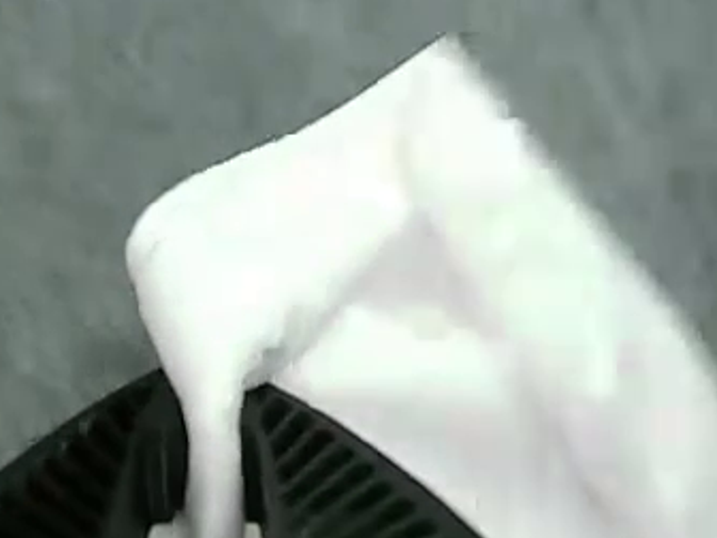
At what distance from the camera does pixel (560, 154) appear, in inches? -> I'd say 7.3 in.
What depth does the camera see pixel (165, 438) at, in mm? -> It's roughly 118 mm from the lens.
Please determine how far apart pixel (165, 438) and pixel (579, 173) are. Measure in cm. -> About 10.2 cm apart.
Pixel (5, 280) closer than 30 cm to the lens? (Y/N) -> Y
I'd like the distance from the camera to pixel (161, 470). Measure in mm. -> 117 mm from the camera.
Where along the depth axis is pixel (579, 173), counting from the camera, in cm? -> I'd say 18.6 cm.
